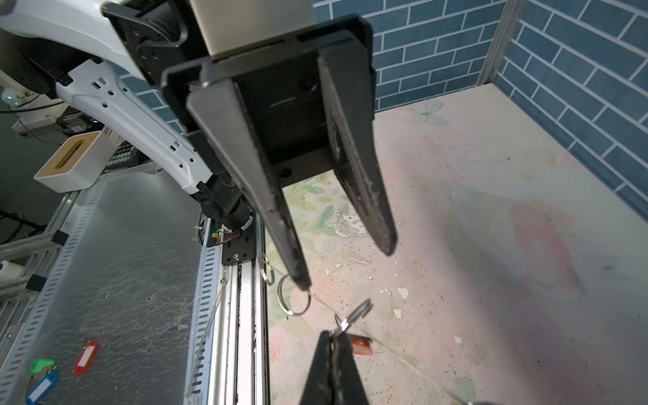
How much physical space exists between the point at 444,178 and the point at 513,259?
7.79 inches

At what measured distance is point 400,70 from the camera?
65.1 cm

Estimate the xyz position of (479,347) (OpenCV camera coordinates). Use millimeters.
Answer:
(229, 194, 350)

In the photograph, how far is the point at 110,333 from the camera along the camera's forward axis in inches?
17.13

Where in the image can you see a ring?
(292, 296)

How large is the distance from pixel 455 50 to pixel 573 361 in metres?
0.70

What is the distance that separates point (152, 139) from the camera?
1.092ft

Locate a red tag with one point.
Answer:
(361, 345)

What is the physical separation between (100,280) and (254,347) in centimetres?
39.6

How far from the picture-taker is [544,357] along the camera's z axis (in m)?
0.33

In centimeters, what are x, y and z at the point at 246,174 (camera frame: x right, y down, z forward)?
(-2.8, -1.1, 7.6)

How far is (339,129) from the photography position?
0.306 feet

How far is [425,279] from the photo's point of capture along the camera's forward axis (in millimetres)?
411

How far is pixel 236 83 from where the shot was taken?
8.9 cm

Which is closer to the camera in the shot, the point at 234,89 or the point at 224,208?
the point at 234,89

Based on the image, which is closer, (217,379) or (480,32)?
(217,379)

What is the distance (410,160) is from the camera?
0.56 m

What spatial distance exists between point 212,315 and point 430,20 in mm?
800

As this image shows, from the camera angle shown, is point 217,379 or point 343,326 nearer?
point 343,326
